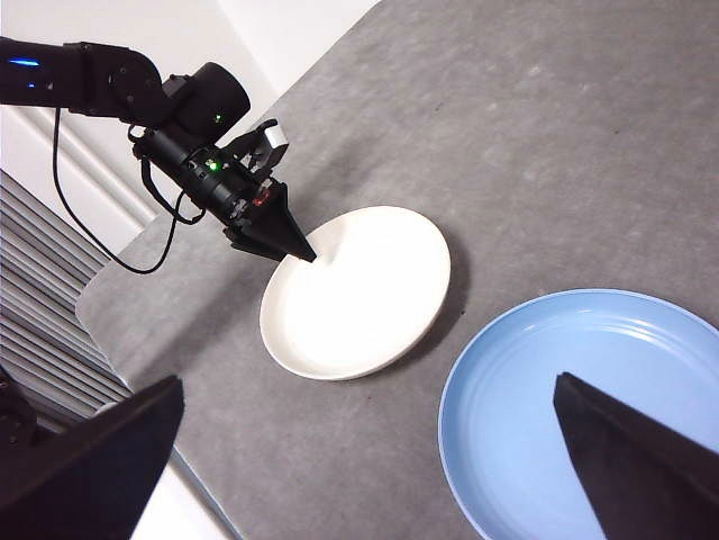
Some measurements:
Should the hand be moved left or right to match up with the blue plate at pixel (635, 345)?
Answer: right
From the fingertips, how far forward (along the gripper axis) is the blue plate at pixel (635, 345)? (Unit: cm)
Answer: approximately 20.8 cm
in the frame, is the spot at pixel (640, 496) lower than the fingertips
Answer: yes
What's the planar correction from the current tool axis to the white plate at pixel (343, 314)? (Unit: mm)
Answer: left: 25 mm / down: 146 mm
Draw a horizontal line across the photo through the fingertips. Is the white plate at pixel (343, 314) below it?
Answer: no
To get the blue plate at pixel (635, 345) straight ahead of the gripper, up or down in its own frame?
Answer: down
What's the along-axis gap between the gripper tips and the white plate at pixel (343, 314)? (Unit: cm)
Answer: approximately 33.5 cm
